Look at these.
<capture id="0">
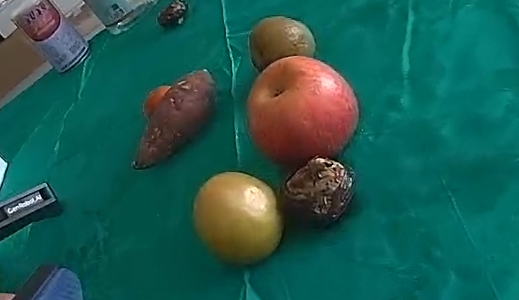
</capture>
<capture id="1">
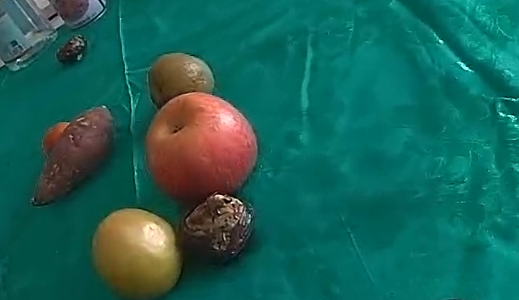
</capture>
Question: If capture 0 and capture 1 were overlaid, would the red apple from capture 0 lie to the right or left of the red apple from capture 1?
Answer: right

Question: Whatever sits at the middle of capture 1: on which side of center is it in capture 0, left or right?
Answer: right

